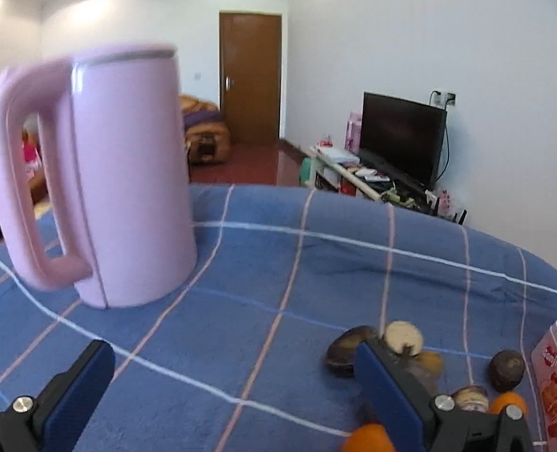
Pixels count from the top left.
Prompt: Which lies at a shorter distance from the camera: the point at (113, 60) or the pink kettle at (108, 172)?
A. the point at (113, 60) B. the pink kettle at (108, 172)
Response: A. the point at (113, 60)

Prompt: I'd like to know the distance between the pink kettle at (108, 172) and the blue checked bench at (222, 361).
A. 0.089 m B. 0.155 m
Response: B. 0.155 m

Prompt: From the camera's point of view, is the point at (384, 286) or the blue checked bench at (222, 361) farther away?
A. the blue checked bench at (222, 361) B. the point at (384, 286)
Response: B. the point at (384, 286)

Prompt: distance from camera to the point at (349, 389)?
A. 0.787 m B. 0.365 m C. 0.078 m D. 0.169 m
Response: D. 0.169 m

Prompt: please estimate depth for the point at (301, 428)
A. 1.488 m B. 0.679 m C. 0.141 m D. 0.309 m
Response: C. 0.141 m

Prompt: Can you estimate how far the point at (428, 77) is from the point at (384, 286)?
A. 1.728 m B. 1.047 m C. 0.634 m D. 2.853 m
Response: A. 1.728 m

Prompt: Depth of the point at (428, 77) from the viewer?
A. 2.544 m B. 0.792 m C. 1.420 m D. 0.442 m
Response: C. 1.420 m

